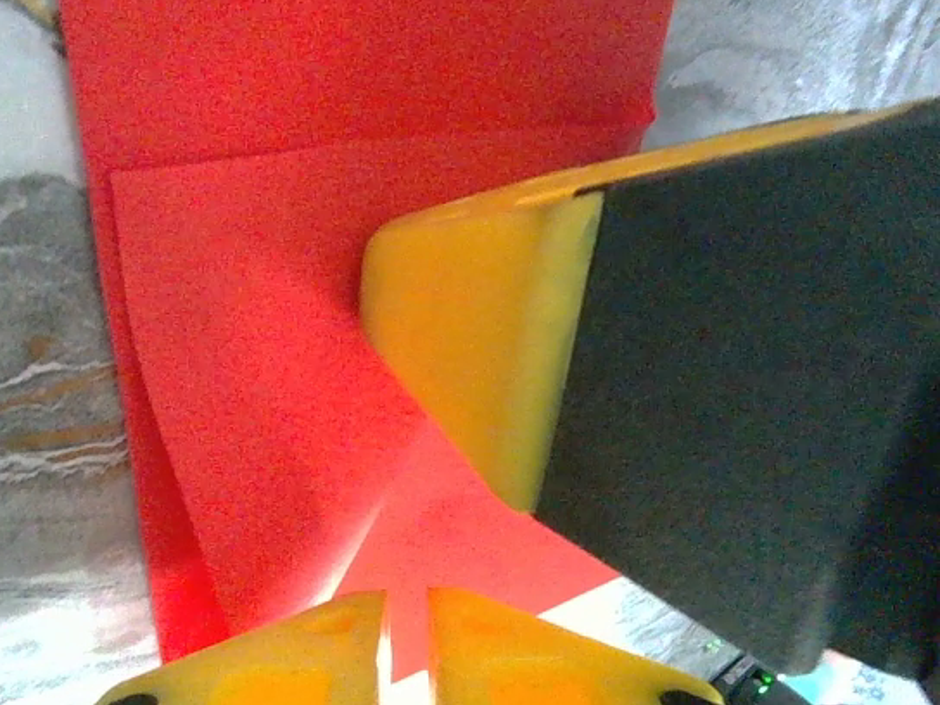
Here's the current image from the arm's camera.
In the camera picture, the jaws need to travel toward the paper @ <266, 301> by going up.
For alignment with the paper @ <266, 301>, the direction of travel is left.
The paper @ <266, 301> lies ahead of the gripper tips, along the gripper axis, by sixteen millimetres.
